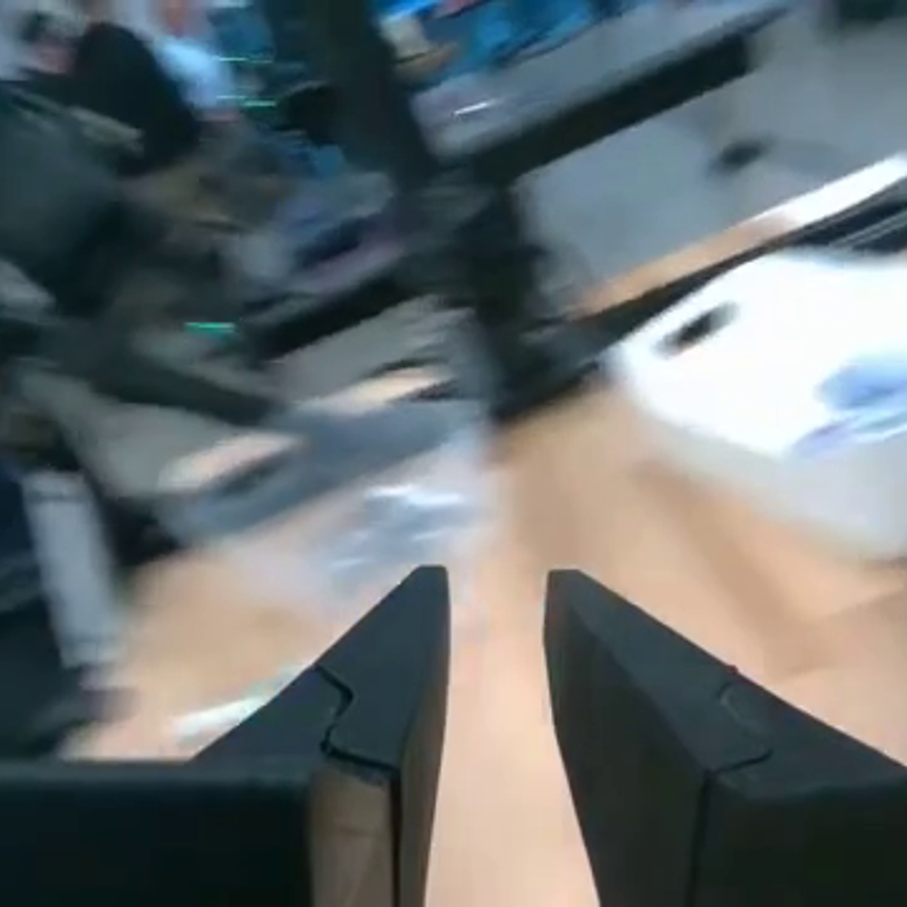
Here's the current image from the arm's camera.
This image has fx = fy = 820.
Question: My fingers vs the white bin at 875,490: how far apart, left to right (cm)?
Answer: 18.4 to the right

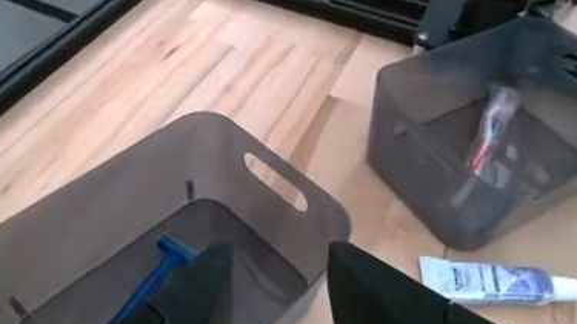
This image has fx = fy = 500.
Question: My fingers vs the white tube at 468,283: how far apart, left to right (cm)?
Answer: 14.7 to the right

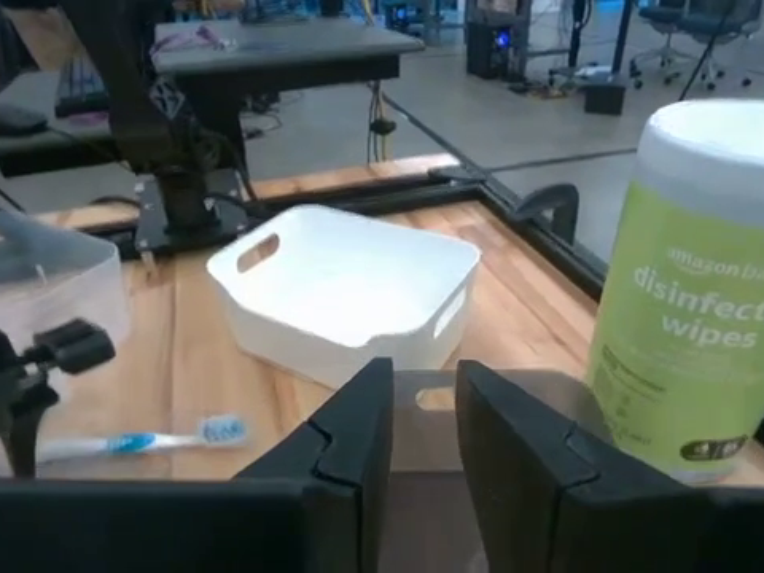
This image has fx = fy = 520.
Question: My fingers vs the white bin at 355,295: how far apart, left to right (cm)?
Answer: 4.0 to the left

